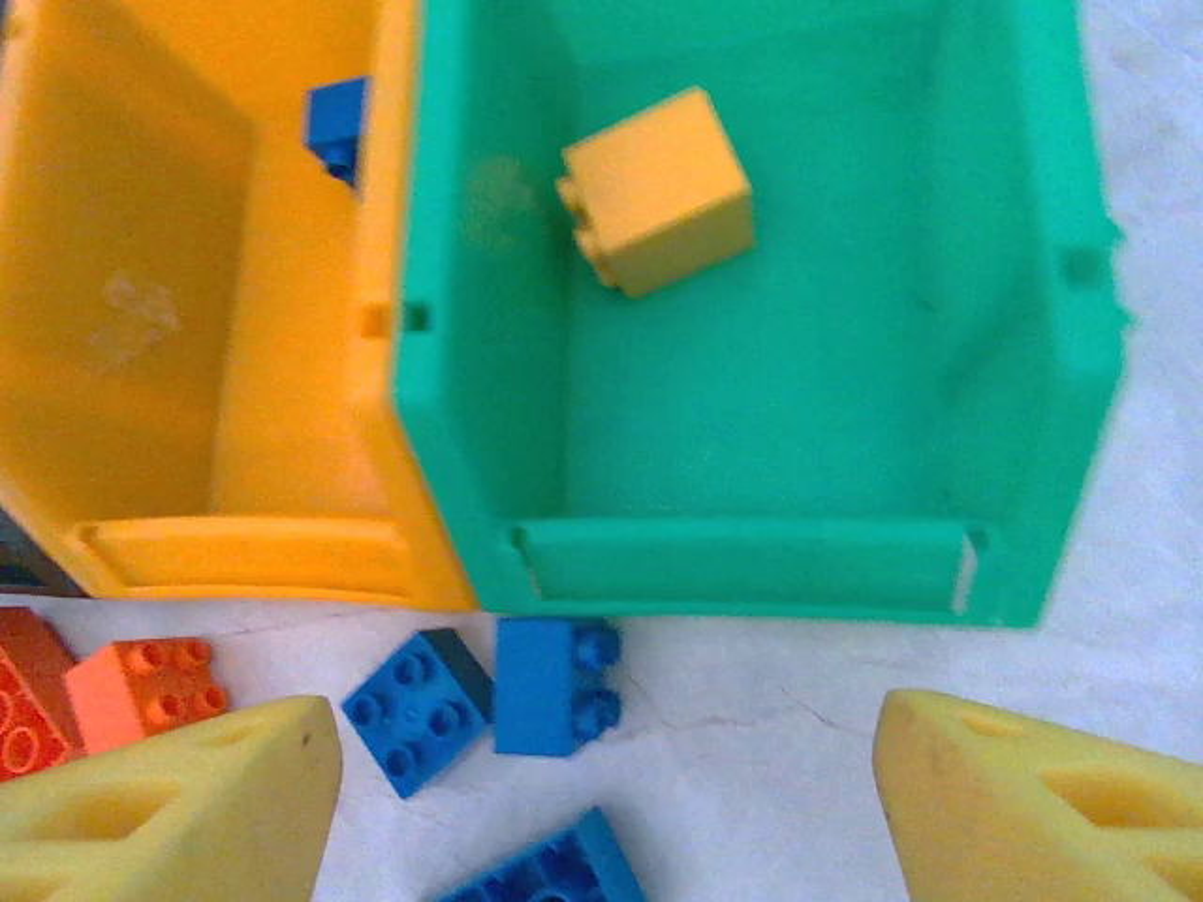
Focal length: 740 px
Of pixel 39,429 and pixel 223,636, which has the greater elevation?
pixel 39,429

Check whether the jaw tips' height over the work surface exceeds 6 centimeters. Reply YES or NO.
YES.

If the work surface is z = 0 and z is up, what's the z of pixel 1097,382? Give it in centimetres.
7.5

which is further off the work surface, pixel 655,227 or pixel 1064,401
pixel 1064,401

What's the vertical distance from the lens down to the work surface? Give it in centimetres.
19.9

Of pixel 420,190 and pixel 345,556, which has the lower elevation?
pixel 345,556

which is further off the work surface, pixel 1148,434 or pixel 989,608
pixel 989,608

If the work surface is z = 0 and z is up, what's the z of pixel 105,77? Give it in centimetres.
6.2

